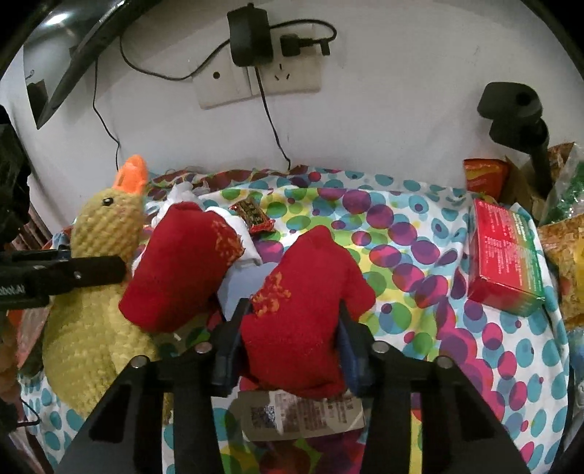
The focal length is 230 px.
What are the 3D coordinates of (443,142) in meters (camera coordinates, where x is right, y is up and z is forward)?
(0.187, 0.129, 0.206)

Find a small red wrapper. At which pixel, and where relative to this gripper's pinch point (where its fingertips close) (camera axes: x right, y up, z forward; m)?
(255, 216), offset (-0.036, 0.067, 0.090)

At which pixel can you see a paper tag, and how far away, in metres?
(299, 416), 0.085 metres

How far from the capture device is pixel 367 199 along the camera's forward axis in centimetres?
21.1

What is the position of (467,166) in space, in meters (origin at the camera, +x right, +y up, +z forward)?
(0.227, 0.106, 0.210)

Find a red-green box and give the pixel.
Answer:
(507,255)

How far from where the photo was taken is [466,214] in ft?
0.601

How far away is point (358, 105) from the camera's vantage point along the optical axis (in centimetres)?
21.3

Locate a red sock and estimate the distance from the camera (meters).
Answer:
(302, 310), 0.089 meters

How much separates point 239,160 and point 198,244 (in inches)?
9.67

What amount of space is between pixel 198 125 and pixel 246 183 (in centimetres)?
14.1

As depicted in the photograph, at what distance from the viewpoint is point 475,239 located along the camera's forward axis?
0.492ft

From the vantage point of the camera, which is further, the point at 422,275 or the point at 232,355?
the point at 422,275

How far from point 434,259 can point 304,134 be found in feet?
0.691

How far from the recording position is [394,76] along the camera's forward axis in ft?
0.567

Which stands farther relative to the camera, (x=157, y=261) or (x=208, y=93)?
(x=208, y=93)

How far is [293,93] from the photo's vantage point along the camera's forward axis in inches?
8.76

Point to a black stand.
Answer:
(518, 113)

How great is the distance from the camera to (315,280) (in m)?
0.099

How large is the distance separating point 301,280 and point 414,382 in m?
0.063

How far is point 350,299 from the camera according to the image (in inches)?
4.51

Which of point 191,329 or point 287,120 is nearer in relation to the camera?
point 191,329
